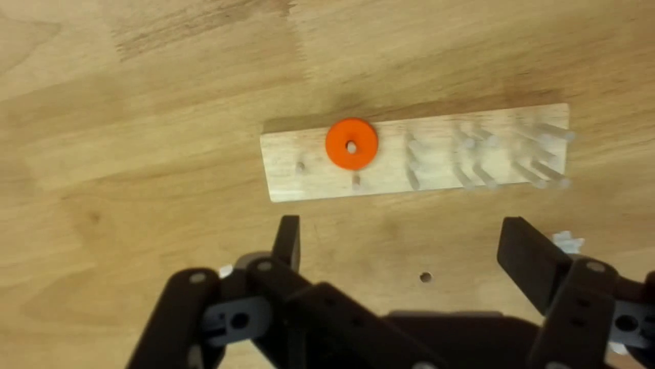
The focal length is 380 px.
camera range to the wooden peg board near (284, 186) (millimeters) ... 289
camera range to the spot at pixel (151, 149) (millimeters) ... 298
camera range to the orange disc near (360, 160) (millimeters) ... 264
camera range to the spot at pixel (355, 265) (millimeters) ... 316
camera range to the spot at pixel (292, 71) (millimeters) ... 271
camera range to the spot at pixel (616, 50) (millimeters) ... 251
